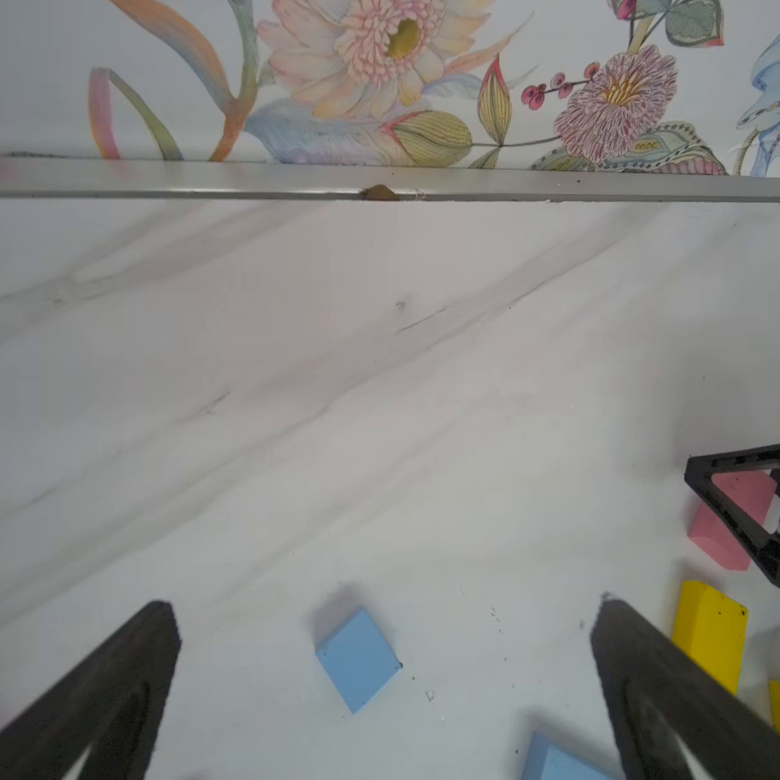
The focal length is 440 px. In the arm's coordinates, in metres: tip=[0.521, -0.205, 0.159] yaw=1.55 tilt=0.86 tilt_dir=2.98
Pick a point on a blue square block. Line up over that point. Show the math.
Blue square block: at (356, 656)
Spot straight below the gripper: (345, 592)
Offset right in the image ≈ 0.006 m
Offset up in the image ≈ -0.025 m
Image right, in the arm's axes = (cos(yaw), sin(yaw)) = (cos(1.55), sin(1.55)) = (0.021, 1.000)
Image up, in the arm's axes = (-sin(yaw), cos(yaw)) = (-1.000, 0.021)
Move = offset right × image right + offset up × image up = 0.006 × (0.021, 1.000) + (-0.025) × (-1.000, 0.021) = (0.025, 0.005) m
Goal = tip + move = (0.521, -0.205) + (0.025, 0.005) = (0.546, -0.200) m
Length of the move = √(0.025² + 0.005²) = 0.025 m
Lined up to begin with (within 0.02 m)? 0.025 ≥ 0.02, so no
